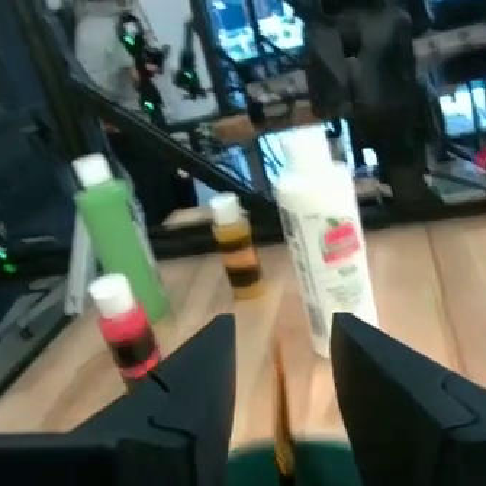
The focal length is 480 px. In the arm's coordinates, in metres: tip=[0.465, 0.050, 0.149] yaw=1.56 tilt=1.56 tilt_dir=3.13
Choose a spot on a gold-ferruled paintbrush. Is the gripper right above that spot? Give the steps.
Gold-ferruled paintbrush: at (282, 463)
Where the gripper would land: (327, 456)
Error right in the image ~ -0.012 m
Error up in the image ~ 0.000 m
Image right, in the arm's axes = (cos(yaw), sin(yaw)) = (cos(1.56), sin(1.56)) = (0.011, 1.000)
Image up, in the arm's axes = (-sin(yaw), cos(yaw)) = (-1.000, 0.011)
Move = error right * image right + error up * image up = -0.012 * (0.011, 1.000) + 0.000 * (-1.000, 0.011) = (0.000, -0.012) m
Goal = tip + move = (0.465, 0.050) + (0.000, -0.012) = (0.465, 0.038) m
Length of the move = sqrt(0.000**2 + (-0.012)**2) = 0.012 m
Lined up (within 0.02 m)? 0.012 < 0.02, so yes
